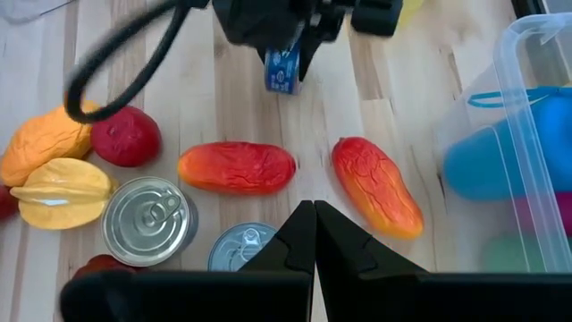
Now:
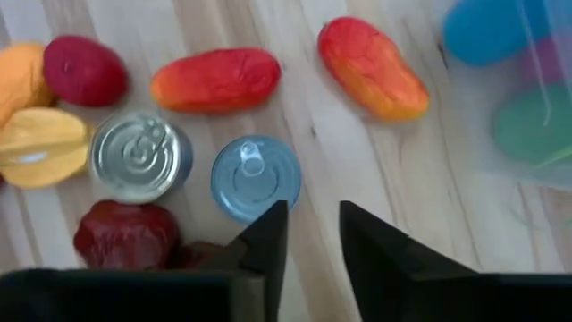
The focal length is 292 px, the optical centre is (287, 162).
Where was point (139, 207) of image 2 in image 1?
[135, 269]
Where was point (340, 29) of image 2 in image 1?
[352, 148]
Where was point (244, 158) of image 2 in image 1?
[244, 243]
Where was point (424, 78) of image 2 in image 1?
[422, 201]
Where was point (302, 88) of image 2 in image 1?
[311, 187]
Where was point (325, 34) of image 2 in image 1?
[340, 148]
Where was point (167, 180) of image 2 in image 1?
[168, 249]
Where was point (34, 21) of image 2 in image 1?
[97, 83]
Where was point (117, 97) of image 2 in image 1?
[145, 162]
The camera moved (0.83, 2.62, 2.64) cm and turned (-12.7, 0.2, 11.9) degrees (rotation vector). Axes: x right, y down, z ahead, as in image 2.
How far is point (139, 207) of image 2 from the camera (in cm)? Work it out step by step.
Match in image 1: (135, 269)
Lens distortion: small
With the camera's turn undone = (135, 269) rotated by (12.7, -0.2, -11.9) degrees = (161, 227)
Disparity in x = 161 − 139 = 22 px
Pixels from centre = 161 − 287 = -126 px
Depth = (focal length × move right − pixels from centre × move ahead) / disparity = (292 × 0.83 − (-126) × 2.64) / 22 = (242.36 − (-332.64)) / 22 = 575 / 22 = 26.1 cm
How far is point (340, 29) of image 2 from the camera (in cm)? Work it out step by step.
Match in image 1: (352, 148)
Lens distortion: small
With the camera's turn undone = (352, 148) rotated by (12.7, -0.2, -11.9) degrees = (342, 68)
Disparity in y = 68 − 29 = 39 px
Pixels from centre = 68 − 162 = -94 px
Depth = (focal length × move down − pixels from centre × move ahead) / disparity = (292 × 2.62 − (-94) × 2.64) / 39 = (765.04 − (-248.16)) / 39 = 1013.2 / 39 = 26.0 cm
